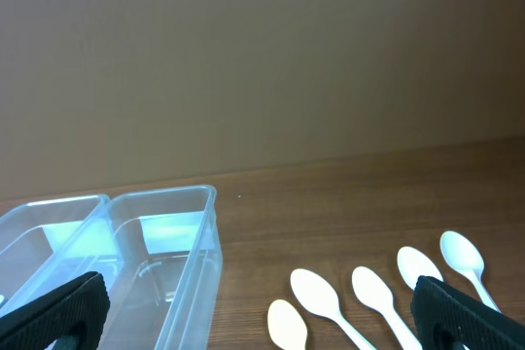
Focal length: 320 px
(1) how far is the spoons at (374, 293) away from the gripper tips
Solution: 0.281 m
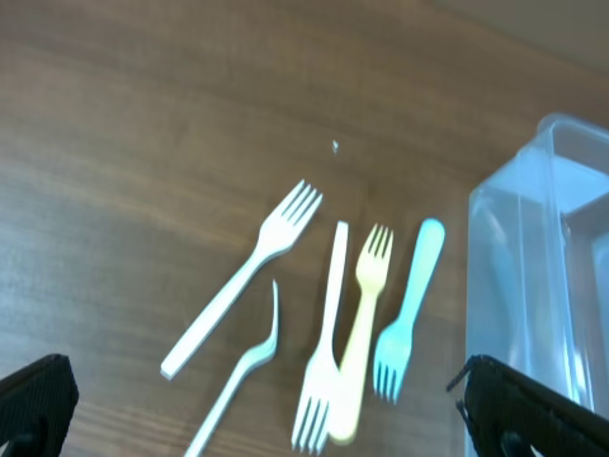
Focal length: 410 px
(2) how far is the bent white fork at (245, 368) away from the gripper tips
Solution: 0.187 m
